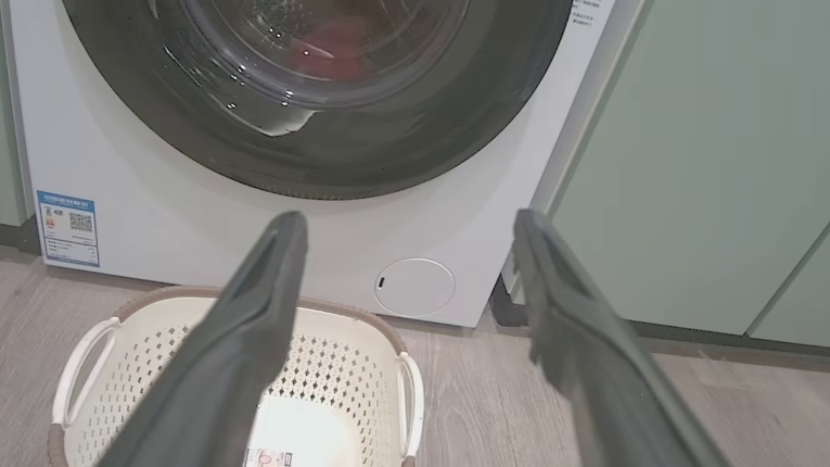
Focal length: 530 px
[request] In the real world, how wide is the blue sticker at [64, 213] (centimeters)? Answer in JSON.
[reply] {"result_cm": 7.0}
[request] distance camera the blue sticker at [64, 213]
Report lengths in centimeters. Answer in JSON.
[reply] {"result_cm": 65.4}
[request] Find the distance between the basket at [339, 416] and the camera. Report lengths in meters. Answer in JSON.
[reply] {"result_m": 0.626}
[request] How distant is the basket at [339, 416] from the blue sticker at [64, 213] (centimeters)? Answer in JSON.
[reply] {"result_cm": 42.1}
